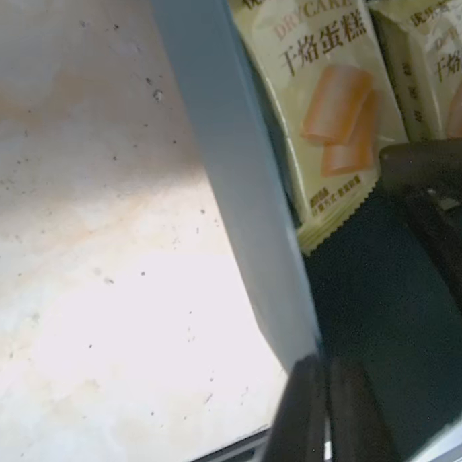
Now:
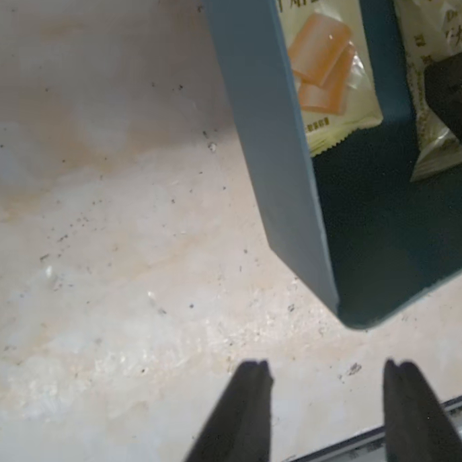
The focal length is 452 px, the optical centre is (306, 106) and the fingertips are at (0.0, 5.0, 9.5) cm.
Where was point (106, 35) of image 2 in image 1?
out of view
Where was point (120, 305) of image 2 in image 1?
[58, 276]
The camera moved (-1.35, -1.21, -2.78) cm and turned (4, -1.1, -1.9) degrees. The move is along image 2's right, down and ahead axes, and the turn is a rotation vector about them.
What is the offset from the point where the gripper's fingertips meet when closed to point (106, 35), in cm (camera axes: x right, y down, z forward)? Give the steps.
Match in image 1: out of view, so can't triangulate
Estimated depth ~ 20.9 cm
Right of the camera ~ -9.3 cm
Down from the camera ~ -3.1 cm
Offset = (right, down, depth) - fingertips = (-9.3, -3.1, 20.9) - (0.0, 5.0, 9.5) = (-9.3, -8.1, 11.4) cm
Between the fingers? no
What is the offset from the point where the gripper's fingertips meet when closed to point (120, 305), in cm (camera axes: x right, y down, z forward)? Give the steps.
Match in image 1: (58, 276)
Lens distortion: small
Without the rotation = (58, 276) rotated by (-4, 1.1, 1.9) degrees = (56, 303)
Disparity in x = 56 - 120 = -64 px
Pixels from centre = 56 - 306 = -250 px
Depth = (focal length * move right - pixels from centre * move ahead) / disparity = (452 * (-1.35) - (-250) * (-2.78)) / (-64) = (-610.2 - 695) / (-64) = -1305.2 / (-64) = 20.4 cm
Right of the camera ~ -8.4 cm
Down from the camera ~ 8.4 cm
Offset = (right, down, depth) - fingertips = (-8.4, 8.4, 20.4) - (0.0, 5.0, 9.5) = (-8.4, 3.4, 10.9) cm
Between the fingers? no
